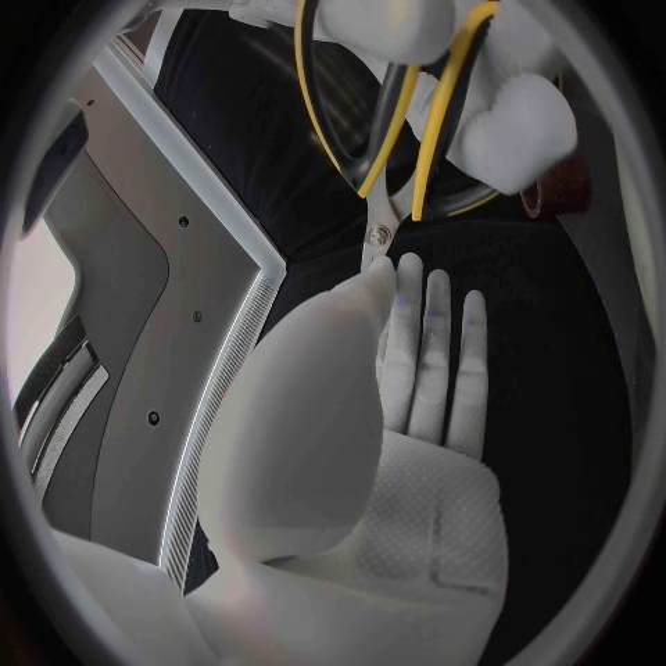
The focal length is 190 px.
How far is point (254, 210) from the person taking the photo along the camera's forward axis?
139.5 cm

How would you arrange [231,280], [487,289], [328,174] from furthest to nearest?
1. [231,280]
2. [328,174]
3. [487,289]

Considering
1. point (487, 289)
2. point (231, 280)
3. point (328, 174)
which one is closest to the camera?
point (487, 289)

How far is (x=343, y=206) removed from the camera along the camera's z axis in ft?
3.797

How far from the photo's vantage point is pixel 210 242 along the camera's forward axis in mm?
1189

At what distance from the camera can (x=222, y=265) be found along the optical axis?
4.165 ft

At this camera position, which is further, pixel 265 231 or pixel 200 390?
pixel 265 231

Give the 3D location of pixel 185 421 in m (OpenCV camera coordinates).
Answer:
(-1.020, 0.481, 0.984)

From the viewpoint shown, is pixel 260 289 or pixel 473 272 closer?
pixel 473 272

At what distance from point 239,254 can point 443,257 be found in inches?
56.76

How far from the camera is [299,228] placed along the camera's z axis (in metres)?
1.409

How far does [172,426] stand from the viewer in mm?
914

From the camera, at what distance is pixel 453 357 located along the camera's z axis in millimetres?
525

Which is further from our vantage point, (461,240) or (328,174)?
(328,174)

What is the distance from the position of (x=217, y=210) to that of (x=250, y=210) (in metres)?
0.292

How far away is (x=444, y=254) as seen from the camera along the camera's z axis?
711mm

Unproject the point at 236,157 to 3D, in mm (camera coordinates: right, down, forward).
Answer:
(-728, -1045, 1047)

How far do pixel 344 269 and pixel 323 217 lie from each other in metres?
0.422

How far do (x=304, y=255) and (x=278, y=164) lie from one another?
0.652 meters

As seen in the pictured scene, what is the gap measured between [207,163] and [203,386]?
4.656 feet

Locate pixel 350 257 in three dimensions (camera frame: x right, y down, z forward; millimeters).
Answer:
(97, -382, 1136)

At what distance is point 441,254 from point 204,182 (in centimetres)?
171.0

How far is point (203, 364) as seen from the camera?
3.707 ft
